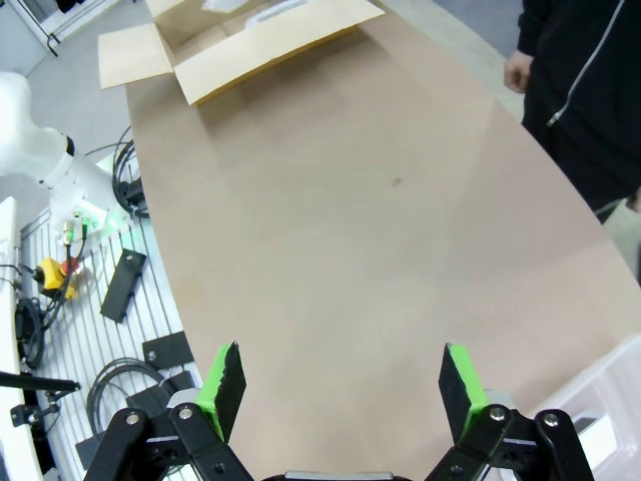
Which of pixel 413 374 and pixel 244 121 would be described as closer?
pixel 413 374

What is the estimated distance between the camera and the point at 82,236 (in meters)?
0.654

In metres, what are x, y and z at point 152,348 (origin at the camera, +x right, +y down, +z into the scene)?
(-0.313, 0.180, 0.591)

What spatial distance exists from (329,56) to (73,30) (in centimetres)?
341.5

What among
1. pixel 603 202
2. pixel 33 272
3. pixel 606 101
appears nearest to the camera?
pixel 606 101

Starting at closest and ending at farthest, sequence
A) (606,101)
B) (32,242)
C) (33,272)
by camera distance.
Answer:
(606,101), (33,272), (32,242)

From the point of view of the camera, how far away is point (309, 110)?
0.558 metres

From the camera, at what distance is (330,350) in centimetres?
43.0

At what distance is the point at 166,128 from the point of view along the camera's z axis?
0.599 meters

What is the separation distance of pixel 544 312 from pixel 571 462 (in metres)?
0.401

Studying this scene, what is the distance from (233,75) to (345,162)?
0.204 meters

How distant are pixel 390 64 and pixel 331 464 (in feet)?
2.017

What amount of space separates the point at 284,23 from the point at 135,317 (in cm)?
58.8

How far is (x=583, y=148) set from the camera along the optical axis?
45.4 centimetres

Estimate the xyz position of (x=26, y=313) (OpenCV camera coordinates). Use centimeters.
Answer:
(-67.3, 14.5, 61.1)

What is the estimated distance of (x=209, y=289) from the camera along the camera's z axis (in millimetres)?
478

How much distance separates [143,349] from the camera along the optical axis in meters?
0.591

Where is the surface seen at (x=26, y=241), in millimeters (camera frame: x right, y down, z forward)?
(-806, -20, 744)

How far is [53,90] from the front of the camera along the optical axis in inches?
81.63

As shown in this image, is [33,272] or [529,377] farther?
[33,272]

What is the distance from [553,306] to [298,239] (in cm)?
34.9

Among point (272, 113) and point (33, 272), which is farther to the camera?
point (33, 272)

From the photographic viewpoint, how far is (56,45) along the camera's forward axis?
7.808 feet
